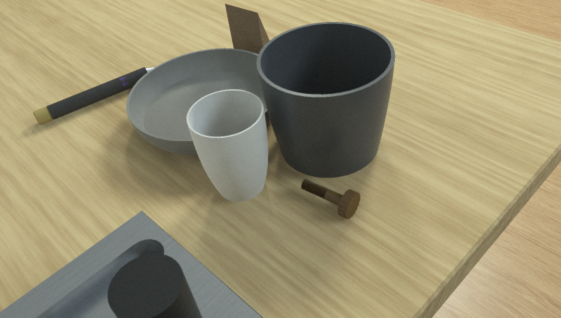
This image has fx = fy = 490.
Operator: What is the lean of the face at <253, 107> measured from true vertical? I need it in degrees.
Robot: 1 degree.
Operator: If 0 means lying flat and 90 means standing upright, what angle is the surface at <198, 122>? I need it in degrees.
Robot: 89 degrees.
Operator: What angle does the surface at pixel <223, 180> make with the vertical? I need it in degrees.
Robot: 8 degrees.
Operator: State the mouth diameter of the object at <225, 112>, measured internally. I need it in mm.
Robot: 49 mm.
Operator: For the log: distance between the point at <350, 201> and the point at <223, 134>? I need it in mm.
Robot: 107 mm.
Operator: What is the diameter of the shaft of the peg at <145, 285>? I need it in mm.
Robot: 28 mm.
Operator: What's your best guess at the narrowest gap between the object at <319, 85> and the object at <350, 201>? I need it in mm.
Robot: 12 mm.
